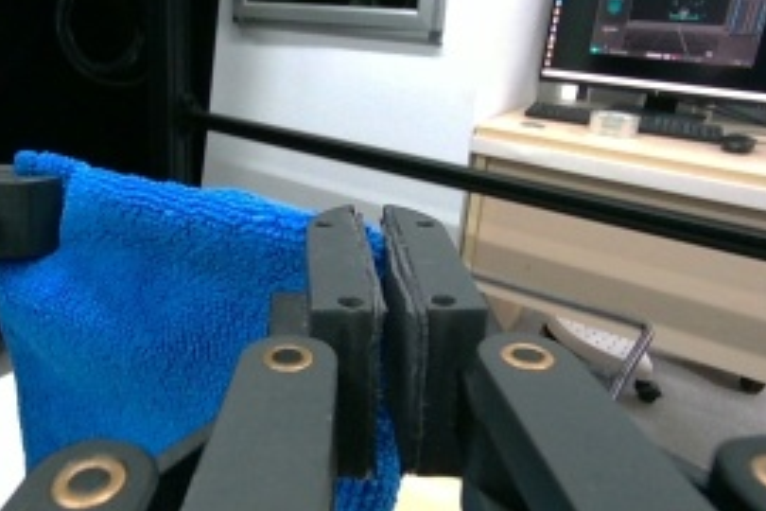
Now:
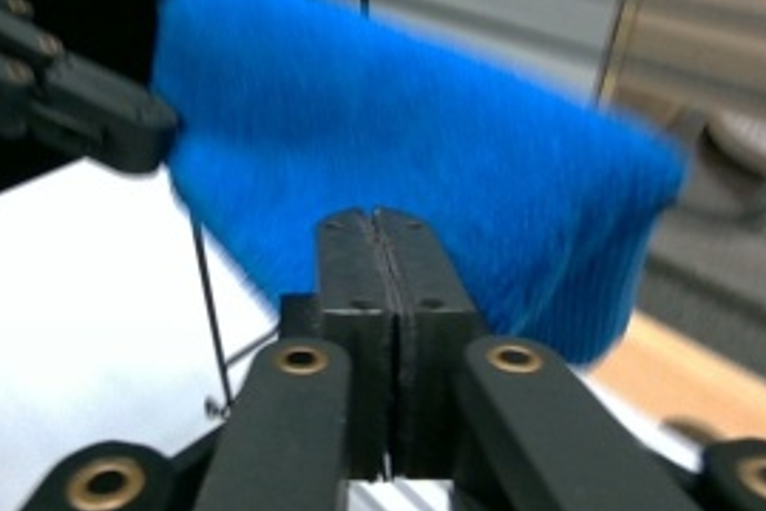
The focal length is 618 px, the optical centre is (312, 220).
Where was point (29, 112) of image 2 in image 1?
moved
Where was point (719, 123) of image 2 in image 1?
[554, 322]
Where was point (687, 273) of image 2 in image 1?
hidden
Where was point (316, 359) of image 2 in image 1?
on the gripper
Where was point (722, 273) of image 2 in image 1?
hidden
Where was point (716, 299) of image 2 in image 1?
hidden
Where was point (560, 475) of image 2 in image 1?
on the gripper
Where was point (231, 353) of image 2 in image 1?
out of view
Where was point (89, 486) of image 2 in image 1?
on the gripper
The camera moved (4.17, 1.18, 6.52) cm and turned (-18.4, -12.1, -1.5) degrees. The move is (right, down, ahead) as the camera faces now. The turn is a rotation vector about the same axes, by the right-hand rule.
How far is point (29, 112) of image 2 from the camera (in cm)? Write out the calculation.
Match in image 1: it moved, so can't triangulate
Depth by eye ~ 18.3 cm
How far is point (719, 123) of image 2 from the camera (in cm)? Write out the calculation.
Match in image 1: (554, 322)
Lens distortion: small
Corrected for the turn = (554, 322) rotated by (18.4, 12.1, 1.5) degrees = (720, 130)
Shift in y = 130 - 123 = 7 px, too small to triangulate
Depth by eye ~ 159.5 cm
